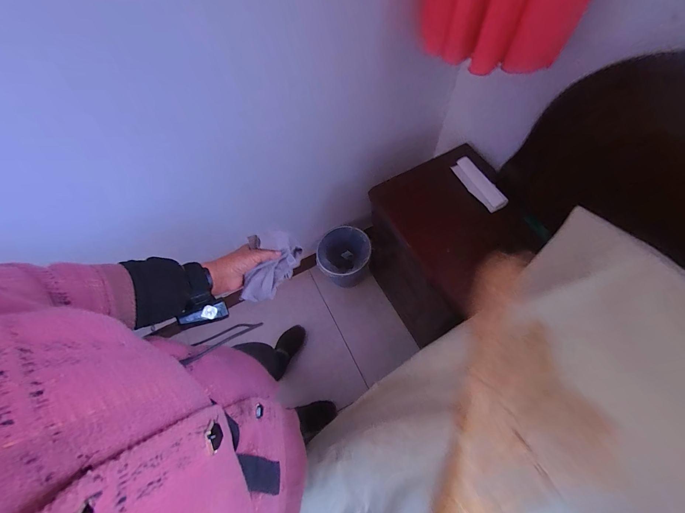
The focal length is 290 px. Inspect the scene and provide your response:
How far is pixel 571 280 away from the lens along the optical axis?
20.96 inches

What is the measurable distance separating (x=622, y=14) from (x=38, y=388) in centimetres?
79.0

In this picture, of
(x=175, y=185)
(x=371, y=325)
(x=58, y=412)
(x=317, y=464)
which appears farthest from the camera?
(x=371, y=325)

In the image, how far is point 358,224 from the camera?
1.318 meters

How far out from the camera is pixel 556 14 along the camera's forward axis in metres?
0.466

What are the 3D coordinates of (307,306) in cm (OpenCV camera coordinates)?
(-15.7, 22.7, 133.7)

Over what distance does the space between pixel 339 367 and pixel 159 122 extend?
1.047 meters

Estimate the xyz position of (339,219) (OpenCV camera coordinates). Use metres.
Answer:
(-0.011, -0.145, 1.135)

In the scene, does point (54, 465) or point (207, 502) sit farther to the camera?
point (207, 502)

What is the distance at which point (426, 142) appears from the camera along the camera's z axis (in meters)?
0.875

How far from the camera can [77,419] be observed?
162 mm

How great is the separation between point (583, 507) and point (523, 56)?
79.0cm

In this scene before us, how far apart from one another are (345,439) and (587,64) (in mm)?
872

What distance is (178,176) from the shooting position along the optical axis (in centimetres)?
75.5

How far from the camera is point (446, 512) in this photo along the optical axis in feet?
1.099

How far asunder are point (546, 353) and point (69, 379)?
0.525 meters

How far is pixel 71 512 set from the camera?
12.0cm

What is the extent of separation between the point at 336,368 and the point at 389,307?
1.127 feet

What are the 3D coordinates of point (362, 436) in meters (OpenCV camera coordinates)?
(0.045, 0.399, 0.648)

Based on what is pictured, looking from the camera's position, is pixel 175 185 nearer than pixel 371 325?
Yes

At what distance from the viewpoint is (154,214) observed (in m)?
0.815

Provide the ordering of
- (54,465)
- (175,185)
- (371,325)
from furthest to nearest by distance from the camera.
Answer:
1. (371,325)
2. (175,185)
3. (54,465)
